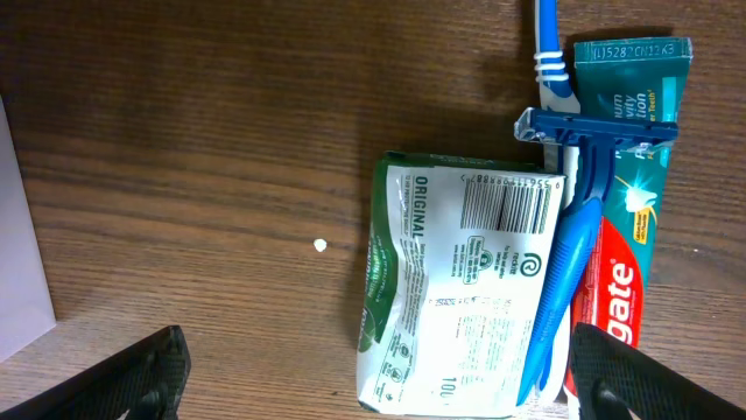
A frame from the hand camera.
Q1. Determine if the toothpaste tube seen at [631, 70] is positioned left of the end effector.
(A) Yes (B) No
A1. B

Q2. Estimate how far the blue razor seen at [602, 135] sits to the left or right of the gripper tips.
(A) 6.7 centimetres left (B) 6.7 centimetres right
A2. B

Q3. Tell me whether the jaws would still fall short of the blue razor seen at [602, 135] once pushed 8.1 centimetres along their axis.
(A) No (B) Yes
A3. A

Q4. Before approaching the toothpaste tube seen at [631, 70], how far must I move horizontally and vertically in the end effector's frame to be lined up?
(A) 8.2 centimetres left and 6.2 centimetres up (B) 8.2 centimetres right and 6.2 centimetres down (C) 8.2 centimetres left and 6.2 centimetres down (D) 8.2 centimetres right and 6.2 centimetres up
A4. D

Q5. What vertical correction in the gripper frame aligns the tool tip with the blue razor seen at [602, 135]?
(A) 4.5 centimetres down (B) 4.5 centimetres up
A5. B

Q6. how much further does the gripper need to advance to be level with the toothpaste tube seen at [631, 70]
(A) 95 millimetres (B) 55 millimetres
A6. B

